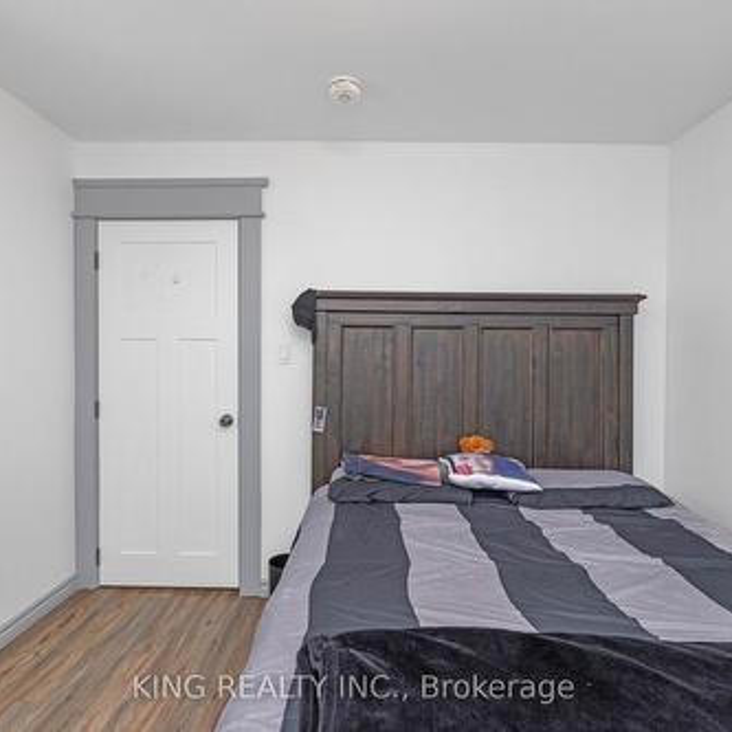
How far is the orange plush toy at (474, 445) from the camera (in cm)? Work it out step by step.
Opposite edges: (457, 444), (495, 444)
True span ≈ 18.3 cm
Apparent span = 495 − 457 = 38 px
Focal length ≈ 590 px
Distance from the camera = focal length × true span ÷ apparent span = 590 × 18.3 ÷ 38 = 284.1 cm
